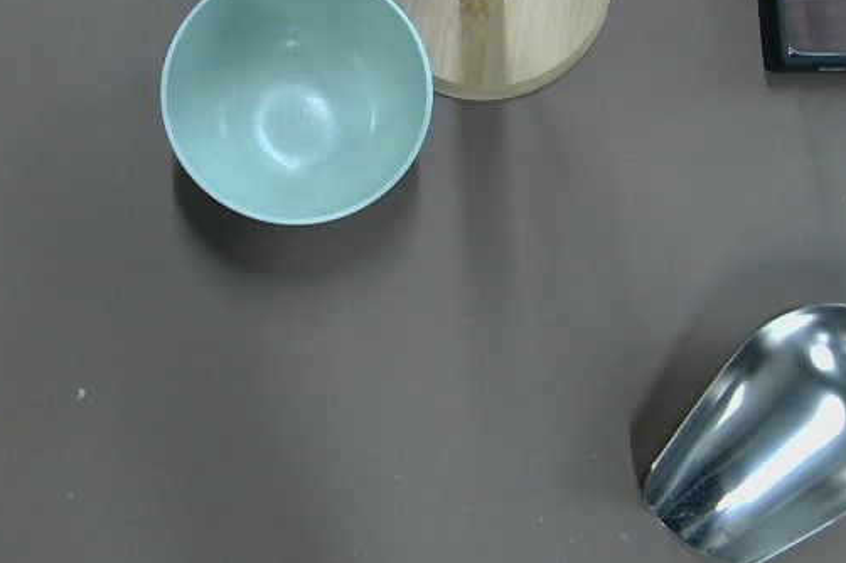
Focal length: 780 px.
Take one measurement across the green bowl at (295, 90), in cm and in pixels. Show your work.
True span ≈ 13.4 cm
Edges: (160, 95), (432, 95)
Span in the image = 432 - 160 = 272 px
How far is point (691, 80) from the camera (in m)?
0.446
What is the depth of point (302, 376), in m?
0.420
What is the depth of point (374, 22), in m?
0.404
